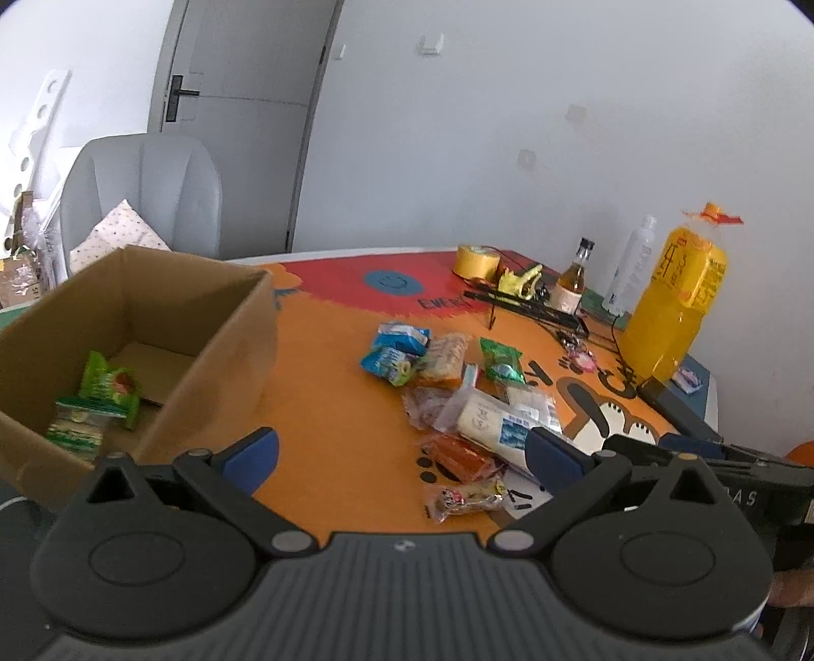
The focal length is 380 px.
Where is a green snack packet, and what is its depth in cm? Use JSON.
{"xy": [501, 361], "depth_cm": 40.1}
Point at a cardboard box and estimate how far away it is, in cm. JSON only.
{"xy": [191, 322], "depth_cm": 29.3}
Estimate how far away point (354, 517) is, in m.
0.23
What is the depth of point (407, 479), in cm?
27.1
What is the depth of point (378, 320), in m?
0.47
